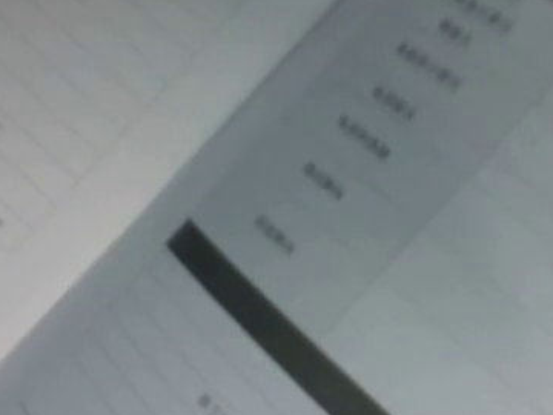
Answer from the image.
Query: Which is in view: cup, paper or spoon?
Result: Paper
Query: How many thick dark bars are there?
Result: One
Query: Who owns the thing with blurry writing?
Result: Can't tell from the photo
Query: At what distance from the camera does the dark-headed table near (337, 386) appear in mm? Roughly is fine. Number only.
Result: 194
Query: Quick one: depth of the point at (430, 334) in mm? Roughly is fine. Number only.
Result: 191
